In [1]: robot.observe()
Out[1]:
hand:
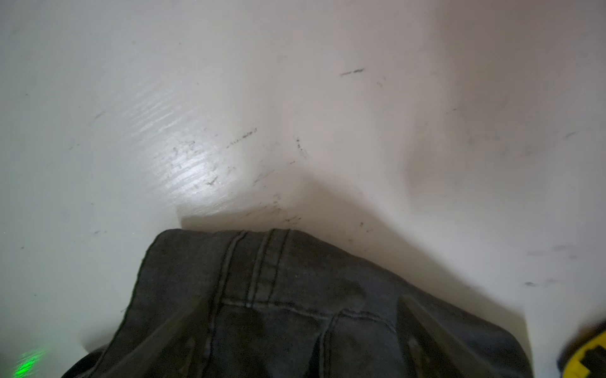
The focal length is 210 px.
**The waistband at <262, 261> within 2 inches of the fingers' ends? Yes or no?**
yes

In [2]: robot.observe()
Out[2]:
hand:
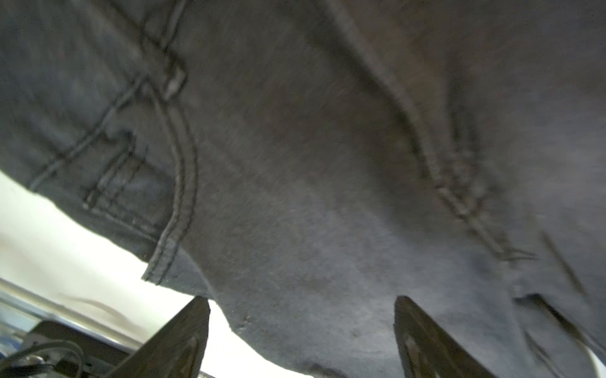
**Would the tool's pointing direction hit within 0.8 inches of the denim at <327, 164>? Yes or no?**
no

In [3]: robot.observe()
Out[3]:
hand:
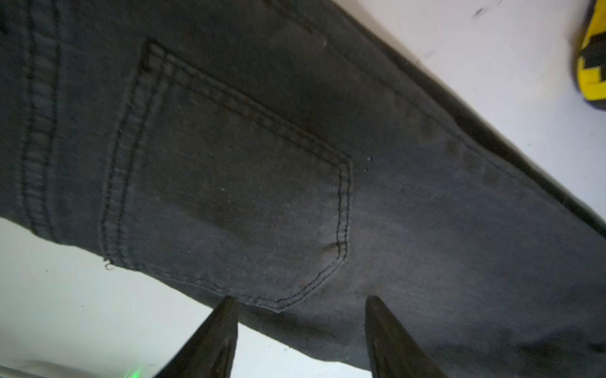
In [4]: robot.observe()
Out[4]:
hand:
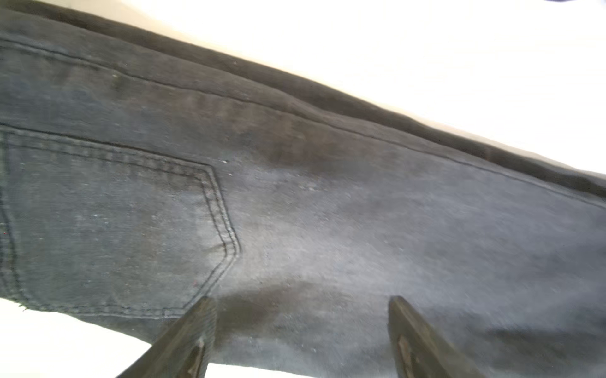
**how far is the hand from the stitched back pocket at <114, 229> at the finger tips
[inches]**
Close to 5.1 inches.

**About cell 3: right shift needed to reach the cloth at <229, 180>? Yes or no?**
no

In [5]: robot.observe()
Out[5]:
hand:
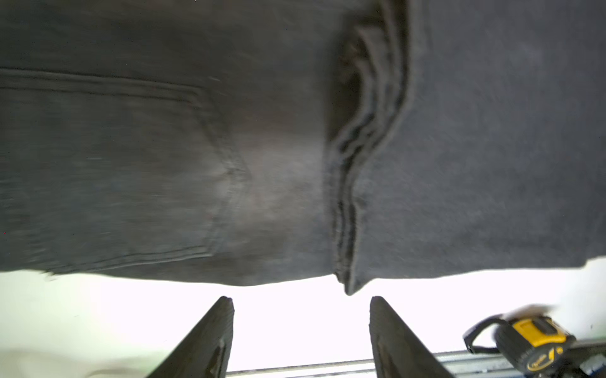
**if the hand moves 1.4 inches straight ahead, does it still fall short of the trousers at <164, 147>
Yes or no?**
yes

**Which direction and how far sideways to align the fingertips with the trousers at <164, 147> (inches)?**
Best guess: 3.3 inches left.

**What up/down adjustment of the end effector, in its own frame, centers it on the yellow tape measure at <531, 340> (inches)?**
Nudge it 6.9 inches down.

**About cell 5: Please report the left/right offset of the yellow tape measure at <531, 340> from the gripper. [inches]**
My estimate is 10.7 inches right.

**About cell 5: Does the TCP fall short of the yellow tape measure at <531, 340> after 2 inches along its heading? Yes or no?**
yes

